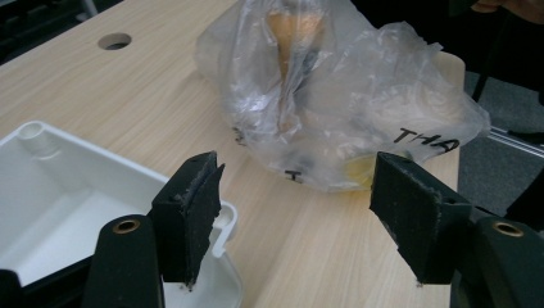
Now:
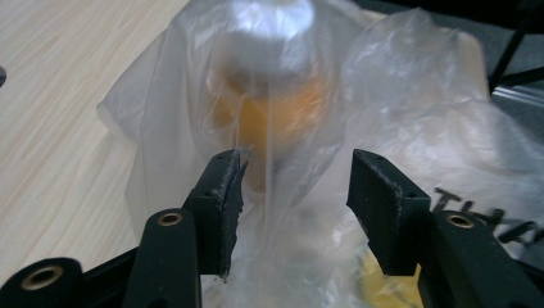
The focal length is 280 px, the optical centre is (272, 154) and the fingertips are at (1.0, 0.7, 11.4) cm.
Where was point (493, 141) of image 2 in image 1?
[447, 107]
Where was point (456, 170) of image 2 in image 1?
[418, 119]
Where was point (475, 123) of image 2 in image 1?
[435, 92]
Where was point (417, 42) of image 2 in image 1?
[401, 41]
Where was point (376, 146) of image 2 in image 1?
[365, 101]
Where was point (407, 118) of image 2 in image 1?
[388, 86]
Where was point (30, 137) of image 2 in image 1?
[144, 69]
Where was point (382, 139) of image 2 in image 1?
[370, 97]
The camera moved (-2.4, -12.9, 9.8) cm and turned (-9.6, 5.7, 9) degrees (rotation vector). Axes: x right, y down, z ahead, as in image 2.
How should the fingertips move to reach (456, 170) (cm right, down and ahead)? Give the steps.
Same point in image 1: (418, 119)
Lens distortion: small
Corrected for the turn = (418, 119) rotated by (9.6, -5.7, -9) degrees = (379, 52)
Disparity in y = 52 - 170 = -118 px
Pixels from centre = 52 - 154 = -102 px
Depth = (focal length * move down - pixels from centre * move ahead) / disparity = (280 * (-12.9) - (-102) * 9.8) / (-118) = (-3612 - (-999.6)) / (-118) = -2612.4 / (-118) = 22.1 cm
Right of the camera ~ 14.7 cm
Down from the camera ~ 1.3 cm
From the fingertips = (right, down, depth) - fingertips = (14.7, 1.3, 22.1) - (1.0, 0.7, 11.4) = (13.7, 0.6, 10.7) cm
Between the fingers? no
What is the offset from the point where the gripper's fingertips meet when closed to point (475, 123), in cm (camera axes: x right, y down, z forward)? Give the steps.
Same point in image 1: (435, 92)
Lens distortion: small
Corrected for the turn = (435, 92) rotated by (9.6, -5.7, -9) degrees = (393, 22)
Disparity in y = 22 - 123 = -101 px
Pixels from centre = 22 - 154 = -132 px
Depth = (focal length * move down - pixels from centre * move ahead) / disparity = (280 * (-12.9) - (-132) * 9.8) / (-101) = (-3612 - (-1293.6)) / (-101) = -2318.4 / (-101) = 23.0 cm
Right of the camera ~ 16.9 cm
Down from the camera ~ -2.5 cm
From the fingertips = (right, down, depth) - fingertips = (16.9, -2.5, 23.0) - (1.0, 0.7, 11.4) = (15.9, -3.2, 11.6) cm
Between the fingers? no
